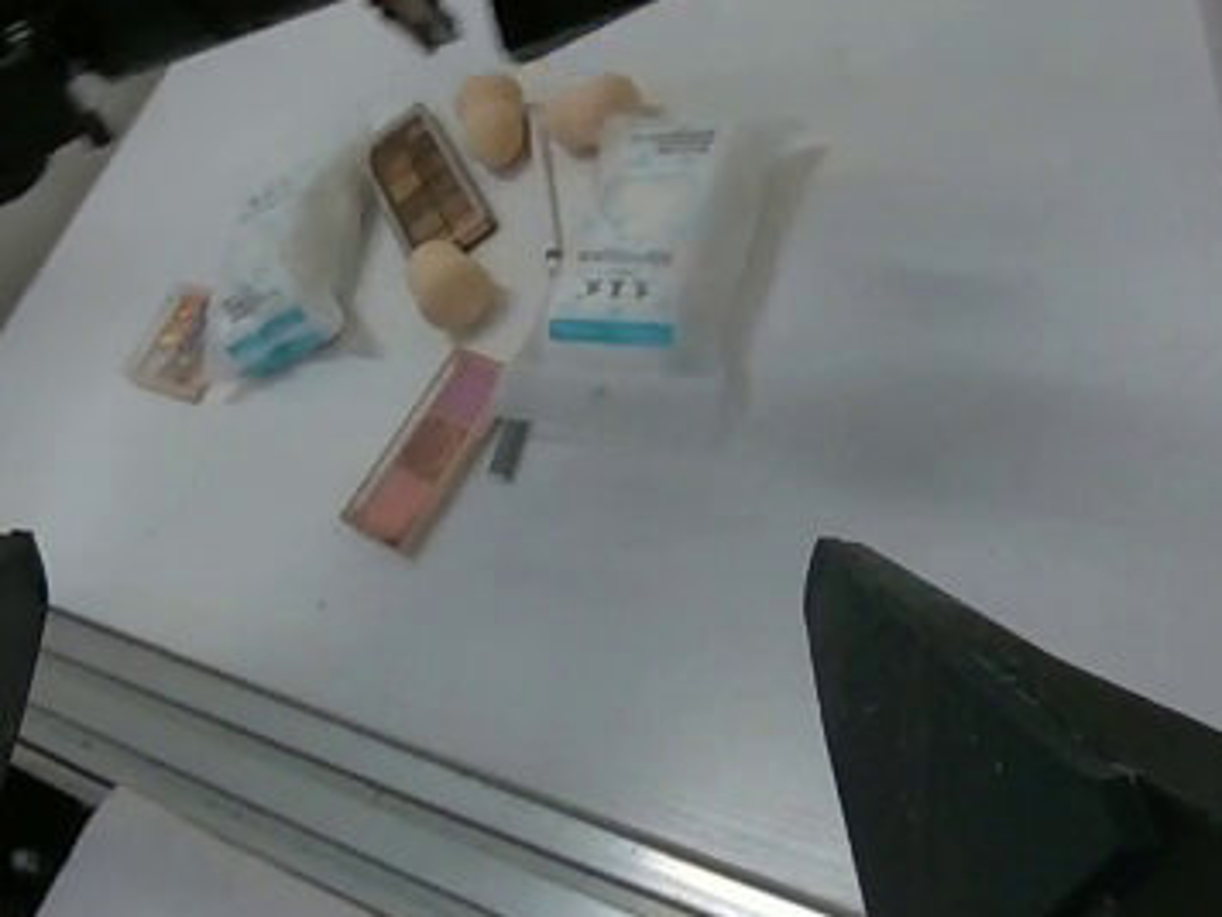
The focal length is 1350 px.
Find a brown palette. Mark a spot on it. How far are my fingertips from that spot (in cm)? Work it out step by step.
Where the fingertips would meet: pixel (416, 568), depth ≈ 14.9 cm
Brown palette: pixel (427, 197), depth ≈ 75.9 cm
Ahead = object depth - fingertip depth = 75.9 - 14.9 = 61.0 cm
Right of the fingertips ≈ -1.8 cm
Down from the fingertips ≈ -13.0 cm
Total distance = sqrt(ahead^2 + right^2 + down^2) = sqrt(61.0^2 + (-1.8)^2 + (-13.0)^2) = 62.4 cm
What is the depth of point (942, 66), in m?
0.618
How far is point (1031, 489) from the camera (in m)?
0.488
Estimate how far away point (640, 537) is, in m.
0.568
